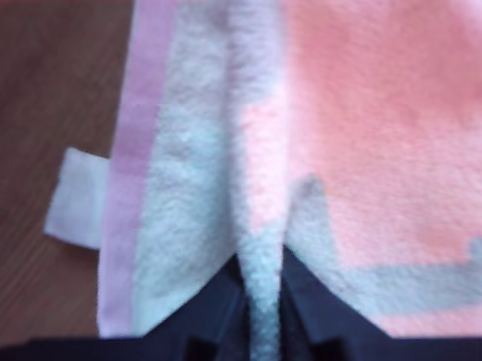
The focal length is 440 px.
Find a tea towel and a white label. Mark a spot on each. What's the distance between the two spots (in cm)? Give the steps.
Tea towel: pixel (389, 83), depth ≈ 15.6 cm
White label: pixel (77, 199), depth ≈ 14.9 cm
Gap in the image plane ≈ 11.5 cm
Depth gap = 15.6 - 14.9 = 0.7 cm
Straight-line distance = sqrt(gap in the image plane^2 + depth gap^2) = sqrt(11.5^2 + 0.7^2) = 11.5 cm
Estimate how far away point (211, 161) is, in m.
0.150
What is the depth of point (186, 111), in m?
0.151
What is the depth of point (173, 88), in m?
0.152
